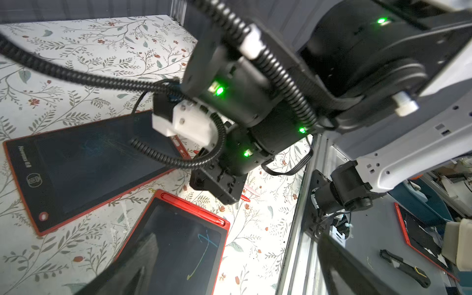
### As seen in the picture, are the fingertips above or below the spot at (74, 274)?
above

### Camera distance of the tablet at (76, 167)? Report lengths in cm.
25.1

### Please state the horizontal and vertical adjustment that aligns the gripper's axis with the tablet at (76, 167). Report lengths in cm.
left by 24.3, down by 5.1

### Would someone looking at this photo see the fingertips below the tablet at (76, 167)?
yes

